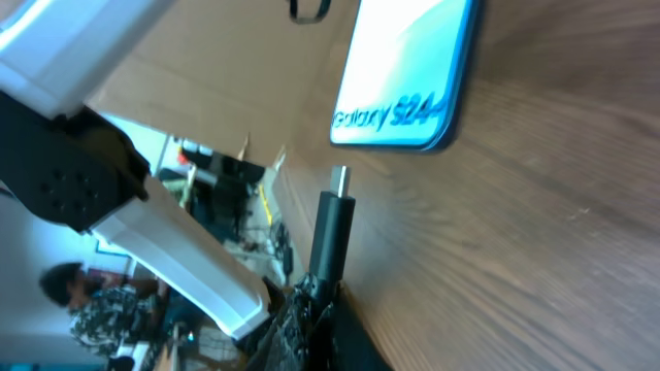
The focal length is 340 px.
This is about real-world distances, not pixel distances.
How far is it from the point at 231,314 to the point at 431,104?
33.1cm

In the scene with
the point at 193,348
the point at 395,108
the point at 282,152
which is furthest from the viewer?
the point at 193,348

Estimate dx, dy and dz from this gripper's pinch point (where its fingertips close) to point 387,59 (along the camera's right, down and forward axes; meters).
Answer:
(0.026, -0.088, 0.047)

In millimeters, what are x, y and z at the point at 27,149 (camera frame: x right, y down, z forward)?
(-209, -24, 231)

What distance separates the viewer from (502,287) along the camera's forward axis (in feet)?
1.017

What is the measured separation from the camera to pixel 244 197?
352.6cm

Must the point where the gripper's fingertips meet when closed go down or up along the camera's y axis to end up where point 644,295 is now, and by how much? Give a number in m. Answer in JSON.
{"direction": "down", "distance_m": 0.041}

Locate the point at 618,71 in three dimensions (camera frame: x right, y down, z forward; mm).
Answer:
(244, -95, 278)

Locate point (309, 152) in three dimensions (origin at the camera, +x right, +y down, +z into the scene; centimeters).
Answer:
(-4.0, -7.5, 78.0)

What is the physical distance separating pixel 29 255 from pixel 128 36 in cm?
422.3

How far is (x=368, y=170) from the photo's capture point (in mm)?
552

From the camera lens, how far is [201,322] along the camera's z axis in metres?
1.715

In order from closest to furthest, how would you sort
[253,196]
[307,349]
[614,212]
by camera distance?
[307,349] < [614,212] < [253,196]

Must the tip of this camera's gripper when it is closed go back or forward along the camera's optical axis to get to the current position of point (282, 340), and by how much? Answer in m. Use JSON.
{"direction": "back", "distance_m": 0.031}

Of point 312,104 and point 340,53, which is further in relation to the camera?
point 312,104

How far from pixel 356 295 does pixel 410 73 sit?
1.362 feet

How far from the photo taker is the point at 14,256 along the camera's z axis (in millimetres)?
3262

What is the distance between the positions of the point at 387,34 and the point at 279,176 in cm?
77.7

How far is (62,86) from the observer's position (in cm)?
23.6

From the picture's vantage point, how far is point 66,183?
24.7 cm

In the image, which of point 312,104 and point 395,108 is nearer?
point 395,108

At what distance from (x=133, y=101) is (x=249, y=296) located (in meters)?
0.610

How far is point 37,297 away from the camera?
3.464 metres

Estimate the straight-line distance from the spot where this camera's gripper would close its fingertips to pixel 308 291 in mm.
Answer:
15

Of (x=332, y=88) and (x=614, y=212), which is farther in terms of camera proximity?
(x=332, y=88)

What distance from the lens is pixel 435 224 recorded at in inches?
15.75

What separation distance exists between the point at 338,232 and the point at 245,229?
346.9 cm
